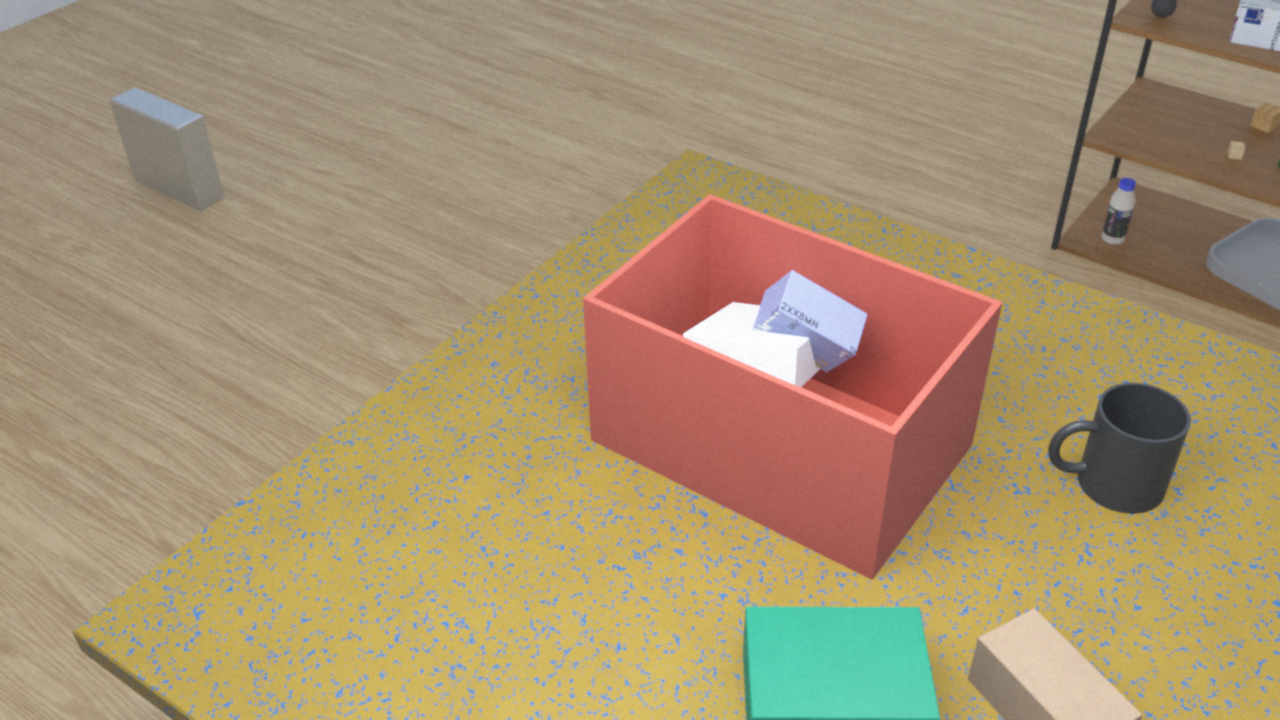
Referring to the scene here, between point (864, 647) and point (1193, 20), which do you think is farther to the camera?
point (1193, 20)

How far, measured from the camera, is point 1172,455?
1.10m

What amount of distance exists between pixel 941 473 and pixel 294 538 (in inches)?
22.77

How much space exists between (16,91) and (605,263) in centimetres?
235.0

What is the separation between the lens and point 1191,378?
4.176 feet

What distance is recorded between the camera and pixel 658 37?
131.03 inches

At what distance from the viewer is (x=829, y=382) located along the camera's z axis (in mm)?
1264

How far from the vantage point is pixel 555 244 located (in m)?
2.62

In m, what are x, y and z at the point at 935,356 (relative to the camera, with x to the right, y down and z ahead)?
(0.269, -0.003, 1.165)

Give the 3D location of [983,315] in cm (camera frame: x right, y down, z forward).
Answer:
(29.1, -3.8, 108.2)

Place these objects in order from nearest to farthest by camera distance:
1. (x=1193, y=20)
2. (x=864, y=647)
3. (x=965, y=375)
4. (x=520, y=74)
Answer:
(x=864, y=647), (x=965, y=375), (x=1193, y=20), (x=520, y=74)

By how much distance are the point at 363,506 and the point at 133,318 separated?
4.922 ft

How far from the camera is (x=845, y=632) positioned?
3.172 feet

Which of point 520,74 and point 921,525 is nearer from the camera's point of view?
point 921,525

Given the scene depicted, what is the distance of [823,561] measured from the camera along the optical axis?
3.606 ft

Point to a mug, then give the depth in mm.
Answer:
(1123, 457), 1100 mm

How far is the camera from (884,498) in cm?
101.8

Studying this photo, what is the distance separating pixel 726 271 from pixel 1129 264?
1.53m
